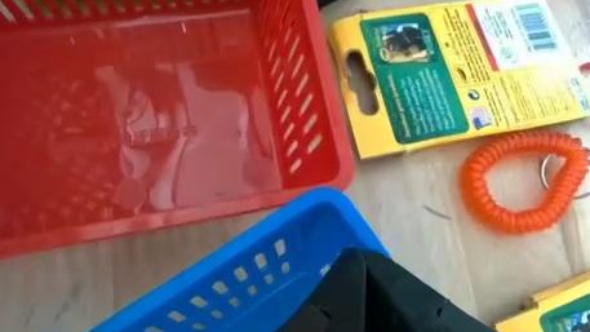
> What's the range from the camera to point (x=14, y=228)?
16.0 centimeters.
> Tell me the distance between the camera and the red tray at (x=101, y=96).
18.1 centimeters.
> Tell me: point (x=548, y=299) or point (x=216, y=70), which is nearer the camera?
Point (x=548, y=299).
> At what distance from the camera does point (x=180, y=14) appear?
19.5 centimeters.
> Compute the depth of point (x=114, y=204) in camera coordinates.
16.6 centimeters.
